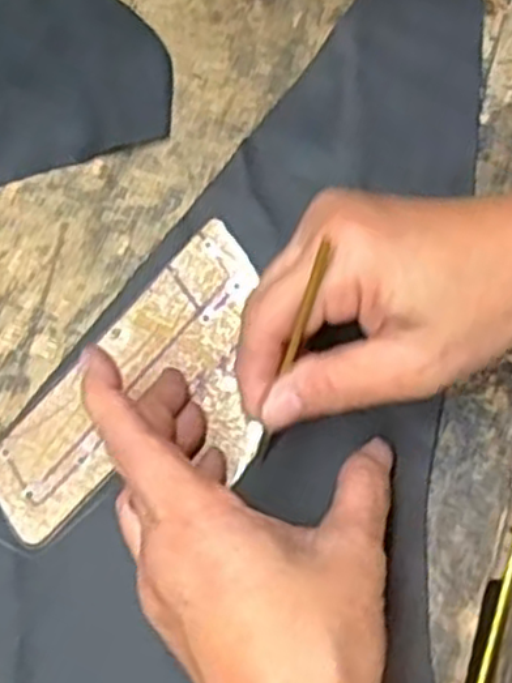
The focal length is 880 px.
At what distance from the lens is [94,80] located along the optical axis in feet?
1.221

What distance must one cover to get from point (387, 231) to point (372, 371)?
0.045 meters

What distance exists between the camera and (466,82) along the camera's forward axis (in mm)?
363

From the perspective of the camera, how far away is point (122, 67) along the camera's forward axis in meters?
0.373

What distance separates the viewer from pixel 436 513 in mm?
332

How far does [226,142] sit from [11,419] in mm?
141

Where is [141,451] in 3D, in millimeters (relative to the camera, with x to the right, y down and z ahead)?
(-35, 33, 280)

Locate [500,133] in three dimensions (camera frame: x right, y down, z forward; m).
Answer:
(0.104, -0.089, 0.362)

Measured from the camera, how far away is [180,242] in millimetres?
357

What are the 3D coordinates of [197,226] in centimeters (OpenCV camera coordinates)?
(-2.3, -4.8, 35.7)

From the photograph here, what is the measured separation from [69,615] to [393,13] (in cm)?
27.5

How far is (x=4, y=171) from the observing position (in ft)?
1.217

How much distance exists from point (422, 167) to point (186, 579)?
0.629 feet

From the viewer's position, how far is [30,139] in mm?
371

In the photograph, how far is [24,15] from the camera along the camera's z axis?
378mm

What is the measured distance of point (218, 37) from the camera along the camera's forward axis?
381mm

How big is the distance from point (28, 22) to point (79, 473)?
7.58 inches
